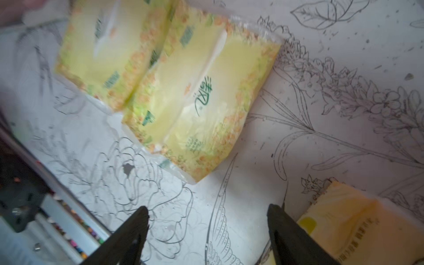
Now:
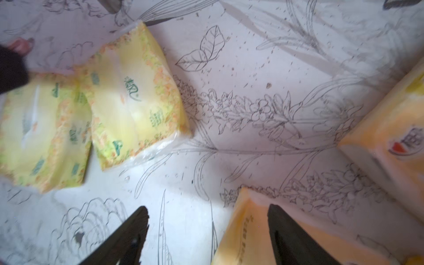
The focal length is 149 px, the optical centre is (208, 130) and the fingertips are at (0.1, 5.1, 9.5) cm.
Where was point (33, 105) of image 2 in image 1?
[115, 5]
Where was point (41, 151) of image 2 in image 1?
[117, 64]
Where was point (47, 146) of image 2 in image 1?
[125, 60]
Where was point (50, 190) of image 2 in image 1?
[119, 111]
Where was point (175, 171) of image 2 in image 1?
[254, 138]
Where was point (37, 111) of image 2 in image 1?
[117, 14]
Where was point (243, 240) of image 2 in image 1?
[355, 239]
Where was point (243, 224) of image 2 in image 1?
[359, 223]
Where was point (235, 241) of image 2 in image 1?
[339, 237]
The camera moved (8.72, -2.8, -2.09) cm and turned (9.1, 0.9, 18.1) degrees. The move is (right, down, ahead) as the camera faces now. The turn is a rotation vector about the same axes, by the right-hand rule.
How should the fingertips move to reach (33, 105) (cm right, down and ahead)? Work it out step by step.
Same point in image 1: (115, 5)
Lens distortion: small
With the camera's turn undone = (115, 5) rotated by (-9.1, -0.9, -18.1) degrees = (93, 70)
Shift in x = 93 - 33 = 60 px
Pixels from centre = 93 - 208 = -115 px
Depth = (focal length · move right - pixels from centre · move ahead) / shift = (149 · 8.72 - (-115) · (-2.09)) / 60 = (1299.28 - 240.35) / 60 = 1058.93 / 60 = 17.6 cm
Right of the camera ≈ -20.7 cm
Down from the camera ≈ -2.7 cm
From the fingertips = (right, down, depth) - fingertips = (-20.7, -2.7, 17.6) - (0.1, 5.1, 9.5) = (-20.8, -7.8, 8.1) cm
Would closing now pinch that exact spot? no
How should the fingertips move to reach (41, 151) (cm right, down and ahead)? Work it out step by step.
Same point in image 1: (117, 64)
Lens distortion: small
With the camera's turn undone = (117, 64) rotated by (-9.1, -0.9, -18.1) degrees = (106, 120)
Shift in x = 106 - 41 = 65 px
Pixels from centre = 106 - 208 = -102 px
Depth = (focal length · move right - pixels from centre · move ahead) / shift = (149 · 8.72 - (-102) · (-2.09)) / 65 = (1299.28 - 213.18) / 65 = 1086.1 / 65 = 16.7 cm
Right of the camera = (x - centre x) · depth / focal length = (41 - 208) · 16.7 / 149 = -18.7 cm
Down from the camera = (y - centre y) · depth / focal length = (151 - 130) · 16.7 / 149 = 2.4 cm
From the fingertips = (right, down, depth) - fingertips = (-18.7, 2.4, 16.7) - (0.1, 5.1, 9.5) = (-18.8, -2.7, 7.2) cm
Would closing now pinch that exact spot? no
